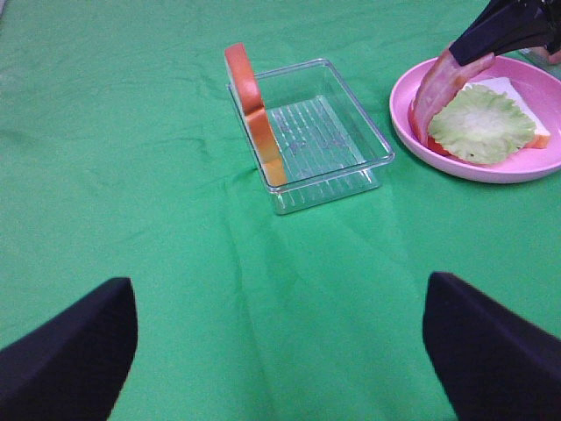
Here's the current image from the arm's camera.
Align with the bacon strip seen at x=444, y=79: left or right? The answer is right.
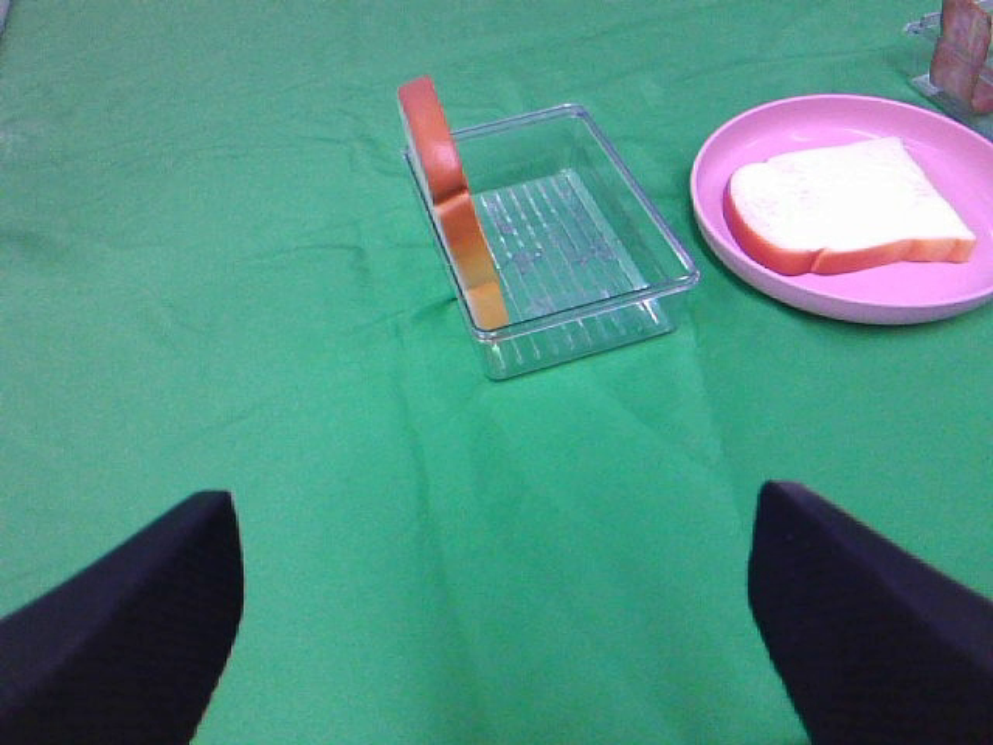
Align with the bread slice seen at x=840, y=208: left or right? The answer is right.
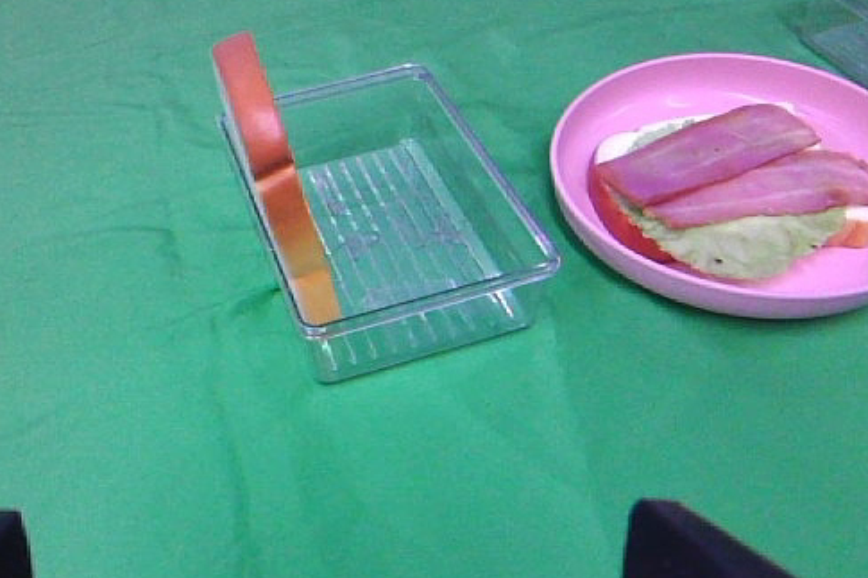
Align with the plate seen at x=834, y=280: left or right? The answer is right.
